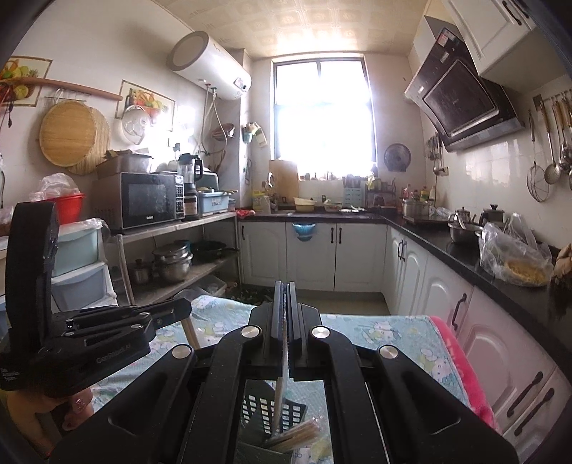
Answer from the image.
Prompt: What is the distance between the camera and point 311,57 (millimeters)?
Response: 2049 millimeters

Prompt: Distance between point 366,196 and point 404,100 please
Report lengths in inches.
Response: 48.5 inches

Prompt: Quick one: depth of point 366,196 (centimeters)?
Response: 208.3 centimeters

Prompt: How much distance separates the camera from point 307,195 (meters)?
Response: 2.277 meters

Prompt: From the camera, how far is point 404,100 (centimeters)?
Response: 181.7 centimeters

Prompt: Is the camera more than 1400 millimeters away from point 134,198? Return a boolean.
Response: false

